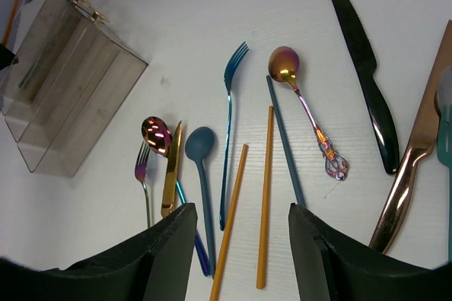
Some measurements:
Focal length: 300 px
Operator: Suppose I rotate this shot 90° clockwise to make it portrait. Will the blue fork at pixel 242,49 sit lower or higher in the frame than the black knife at pixel 359,47?
Robot: higher
Operator: If you rotated the image a full 360 degrees, which side of the blue fork at pixel 242,49 would the black knife at pixel 359,47 be on, right or left?
Robot: right
